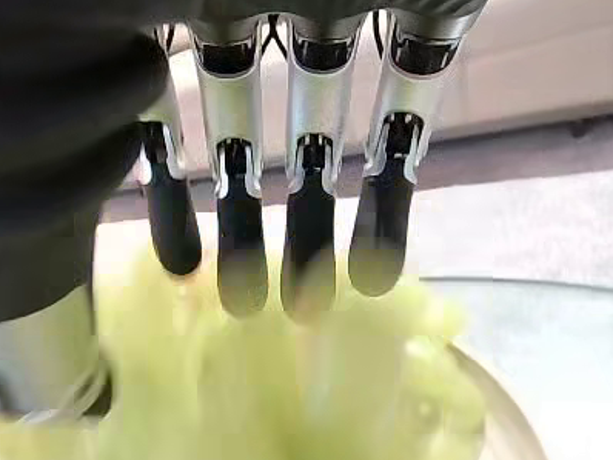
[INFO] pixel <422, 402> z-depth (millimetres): 146
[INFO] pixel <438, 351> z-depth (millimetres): 146
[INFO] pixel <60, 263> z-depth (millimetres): 65
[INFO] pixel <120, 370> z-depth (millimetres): 149
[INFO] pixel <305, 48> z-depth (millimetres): 108
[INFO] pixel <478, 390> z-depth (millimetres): 167
